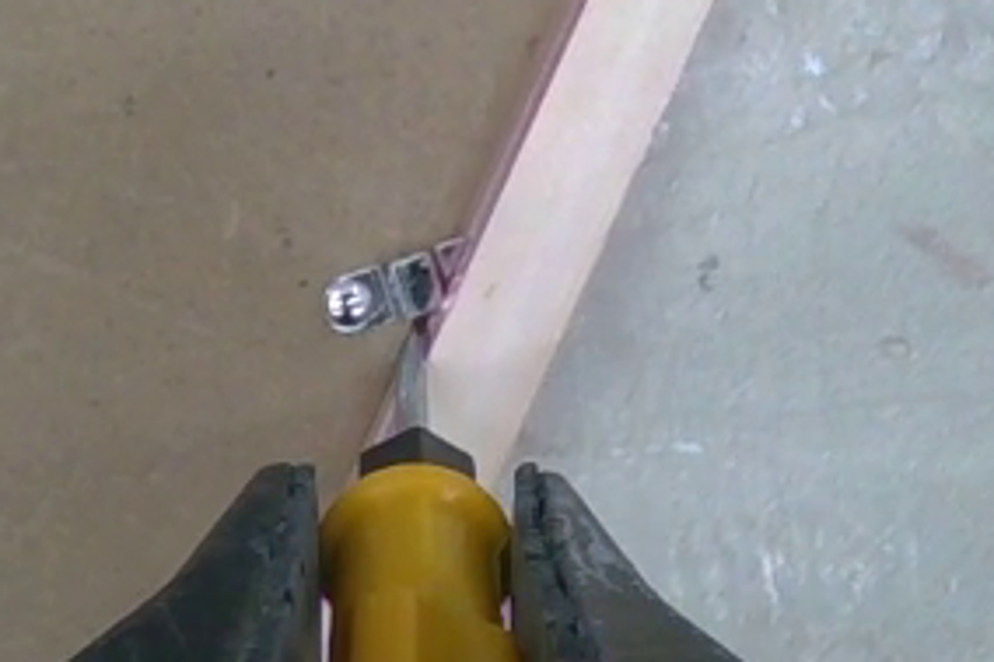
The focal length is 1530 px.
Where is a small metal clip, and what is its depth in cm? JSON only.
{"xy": [379, 295], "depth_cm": 19.9}
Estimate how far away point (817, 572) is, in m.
0.22
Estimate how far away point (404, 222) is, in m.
0.20
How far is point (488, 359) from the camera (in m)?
0.19
